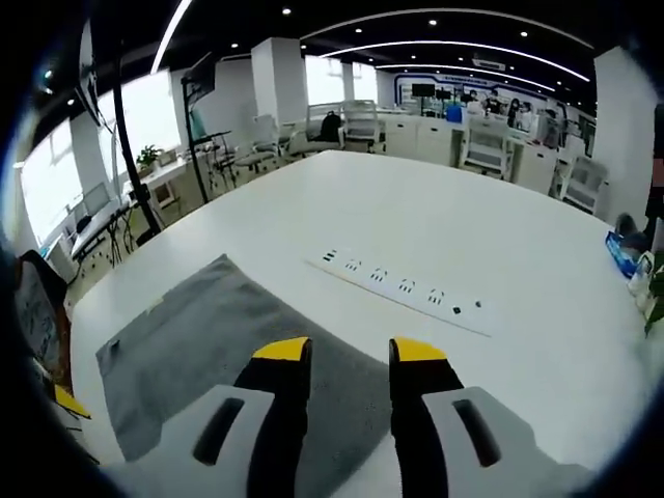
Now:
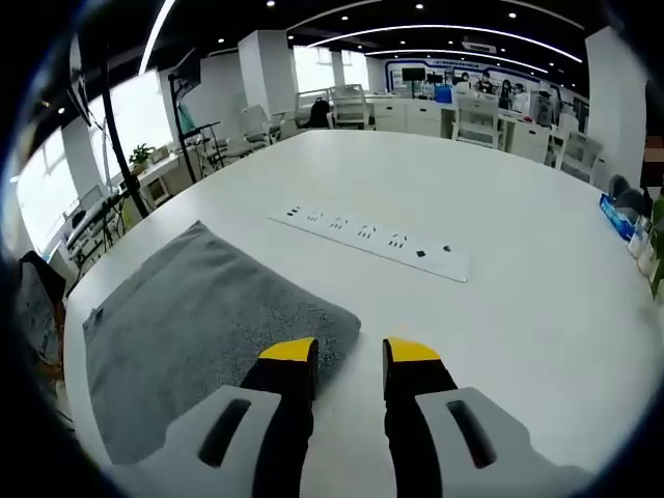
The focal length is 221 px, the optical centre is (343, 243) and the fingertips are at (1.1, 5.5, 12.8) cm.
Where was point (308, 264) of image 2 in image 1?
[354, 319]
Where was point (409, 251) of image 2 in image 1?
[446, 307]
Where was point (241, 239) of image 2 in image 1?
[274, 283]
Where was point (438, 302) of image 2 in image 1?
[469, 356]
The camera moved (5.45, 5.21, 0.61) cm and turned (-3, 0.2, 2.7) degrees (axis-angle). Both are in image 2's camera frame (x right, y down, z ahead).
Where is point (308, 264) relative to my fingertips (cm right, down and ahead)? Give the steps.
In image 1: (354, 319)
Lens distortion: small
With the camera's turn undone = (354, 319) rotated by (3, -0.2, -2.7) degrees = (356, 306)
Parallax in x = 356 − 308 = 48 px
Pixels from centre = 356 − 343 = 13 px
Depth = (focal length × move right − pixels from centre × move ahead) ÷ parallax = (221 × 5.45 − 13 × 0.61) ÷ 48 = (1204.45 − 7.93) ÷ 48 = 1196.52 ÷ 48 = 24.9 cm
Right of the camera = (x − centre x) × depth ÷ focal length = (308 − 343) × 24.9 ÷ 221 = -3.9 cm
Down from the camera = (y − centre y) × depth ÷ focal length = (264 − 243) × 24.9 ÷ 221 = 2.4 cm
From the fingertips = (right, down, depth) − fingertips = (-3.9, 2.4, 24.9) − (1.1, 5.5, 12.8) = (-5.0, -3.1, 12.1) cm
Is that point where the fingertips would close? no
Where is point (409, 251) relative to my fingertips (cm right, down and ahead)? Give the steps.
In image 1: (446, 307)
Lens distortion: too large to triangulate
Depth by eye ≈ 24.2 cm
Right of the camera ≈ 7.4 cm
Down from the camera ≈ 1.0 cm
From the fingertips = (right, down, depth) − fingertips = (7.4, 1.0, 24.2) − (1.1, 5.5, 12.8) = (6.3, -4.5, 11.4) cm
Is that point where the fingertips would close? no
